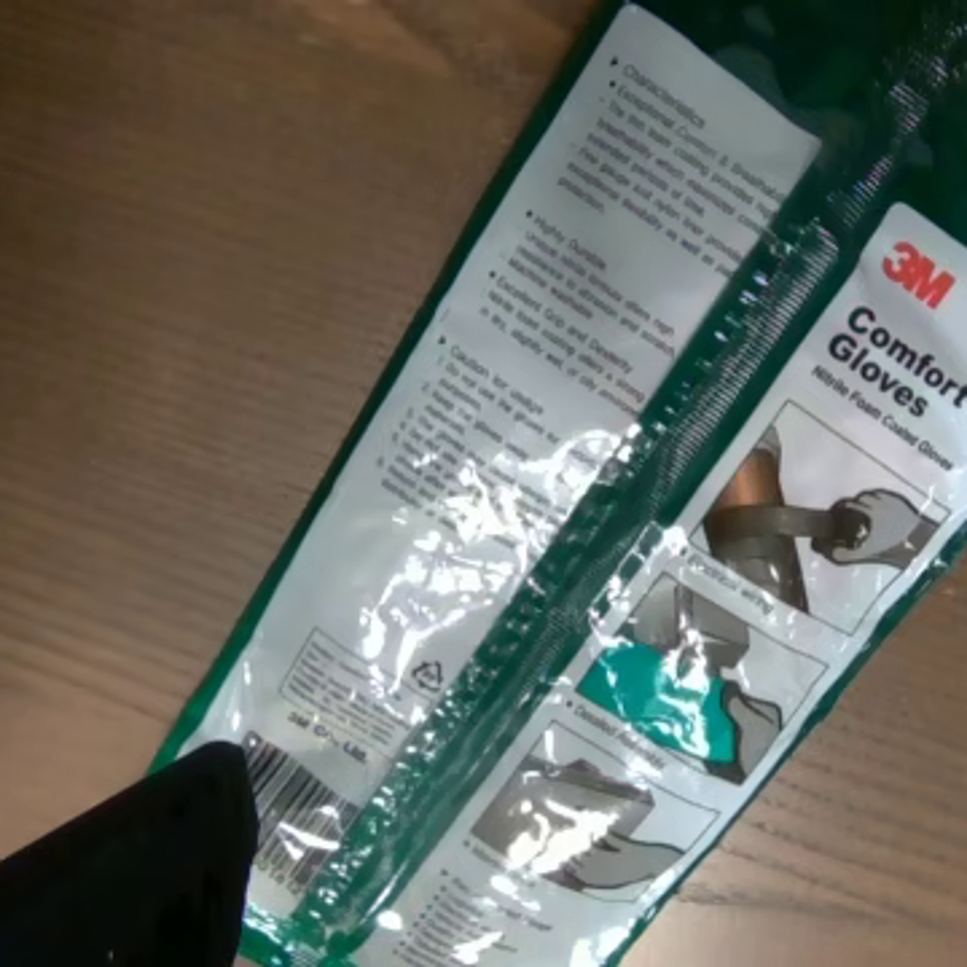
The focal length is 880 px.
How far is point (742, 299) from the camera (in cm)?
18.3
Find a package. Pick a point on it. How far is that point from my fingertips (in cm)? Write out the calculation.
Where the fingertips would meet: pixel (605, 794), depth ≈ 9.5 cm
Package: pixel (855, 218), depth ≈ 17.9 cm
Forward = object depth - fingertip depth = 17.9 - 9.5 = 8.4 cm
Right of the fingertips ≈ 5.1 cm
Down from the fingertips ≈ -8.9 cm
Distance = √(forward² + right² + down²) = √(8.4² + 5.1² + (-8.9)²) = 13.3 cm
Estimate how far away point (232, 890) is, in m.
0.093
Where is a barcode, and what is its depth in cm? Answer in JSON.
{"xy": [304, 815], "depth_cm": 22.4}
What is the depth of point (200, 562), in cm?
22.2
